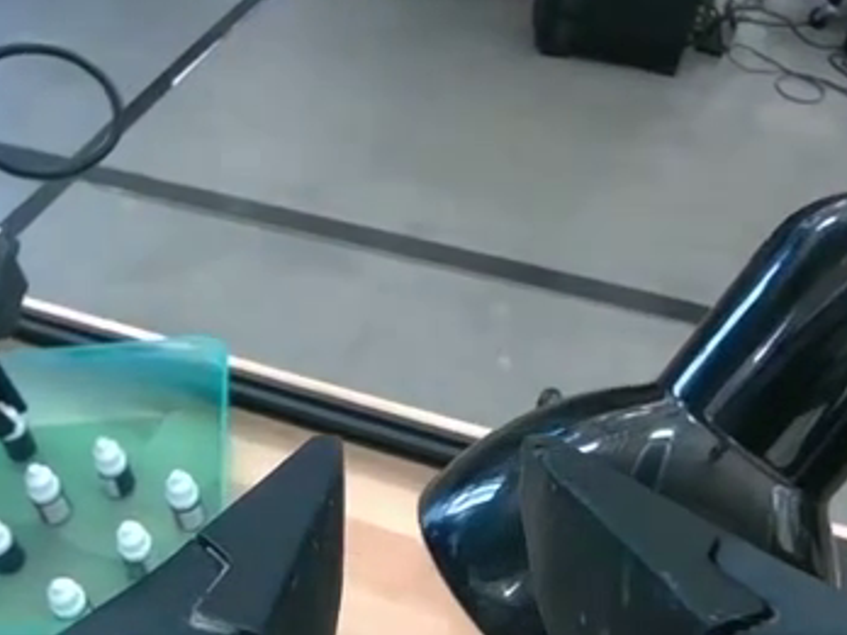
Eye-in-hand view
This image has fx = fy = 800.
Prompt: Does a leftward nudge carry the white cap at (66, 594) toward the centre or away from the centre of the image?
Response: away from the centre

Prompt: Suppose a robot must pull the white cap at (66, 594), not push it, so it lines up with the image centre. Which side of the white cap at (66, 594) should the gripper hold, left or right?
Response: right

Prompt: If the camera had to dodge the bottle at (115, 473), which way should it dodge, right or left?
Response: right

